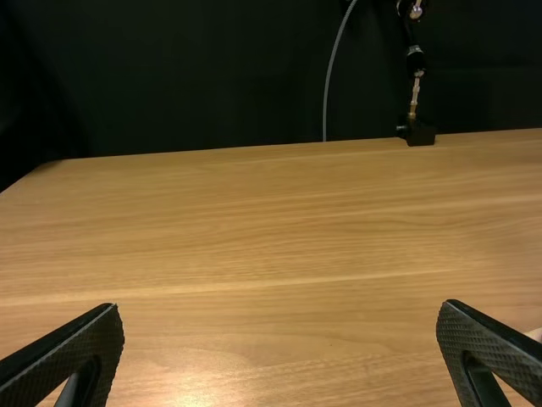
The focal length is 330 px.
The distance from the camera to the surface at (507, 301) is 28 centimetres.
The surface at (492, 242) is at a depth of 34 centimetres.
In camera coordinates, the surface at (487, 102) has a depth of 69 centimetres.
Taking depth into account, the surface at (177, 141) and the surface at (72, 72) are 23 centimetres apart.
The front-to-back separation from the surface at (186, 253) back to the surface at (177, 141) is 34 centimetres.
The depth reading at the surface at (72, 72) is 62 centimetres.
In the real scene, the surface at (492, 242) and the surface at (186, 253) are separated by 32 centimetres, point to point.
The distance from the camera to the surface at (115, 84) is 63 centimetres.
